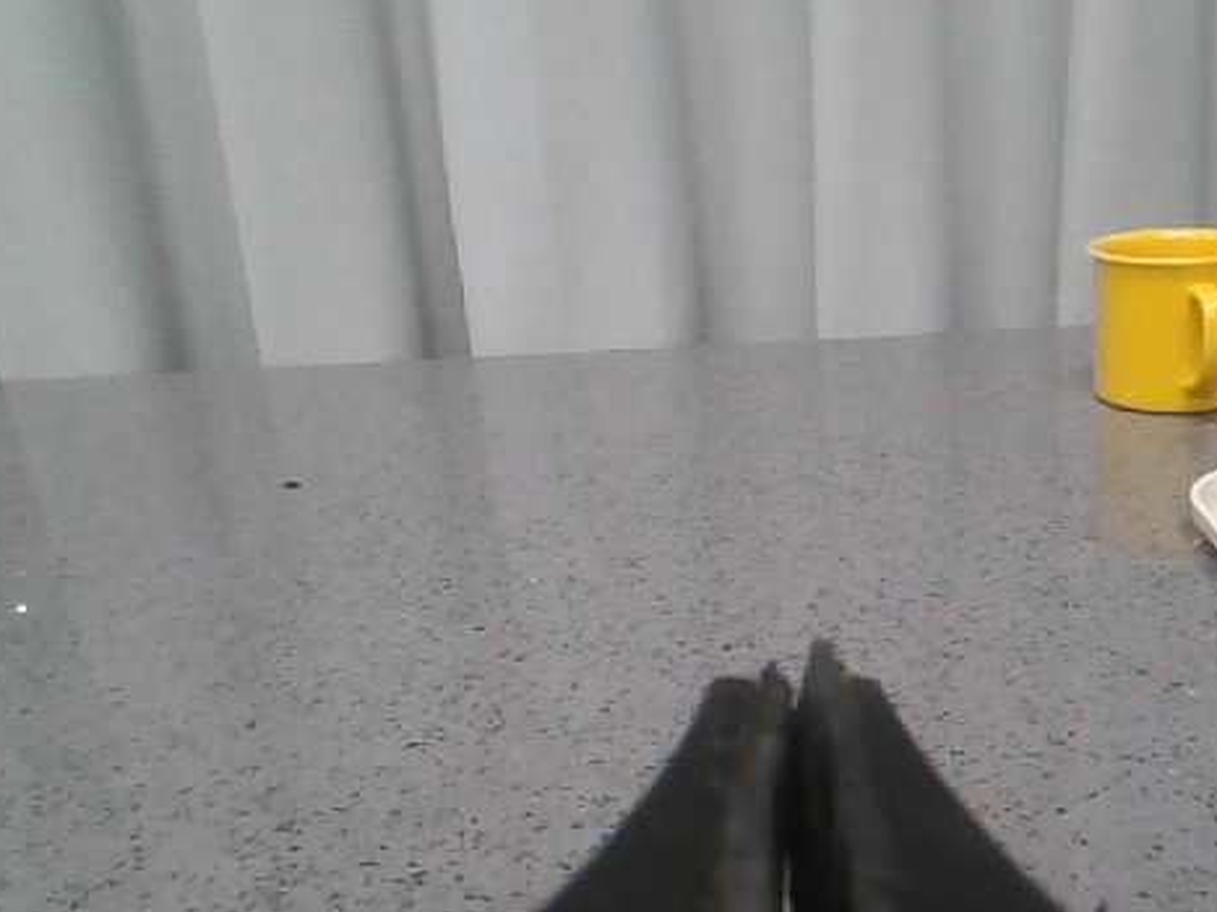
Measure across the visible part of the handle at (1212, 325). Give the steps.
Real span ≈ 4.5 cm
Opposite edges: (1209, 393), (1214, 286)
Span in the image = √((1214 − 1209)² + (393 − 286)²) = 107 px
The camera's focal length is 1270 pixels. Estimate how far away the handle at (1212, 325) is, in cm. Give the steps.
Distance from the camera = focal length × real span / span in the image = 1270 × 4.5 / 107 = 53.4 cm
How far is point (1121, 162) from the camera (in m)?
0.69
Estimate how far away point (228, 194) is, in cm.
70.2
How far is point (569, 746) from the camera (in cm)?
31.9
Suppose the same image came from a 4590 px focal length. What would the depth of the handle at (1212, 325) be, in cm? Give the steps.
Distance from the camera = focal length × real span / span in the image = 4590 × 4.5 / 107 = 193.0 cm
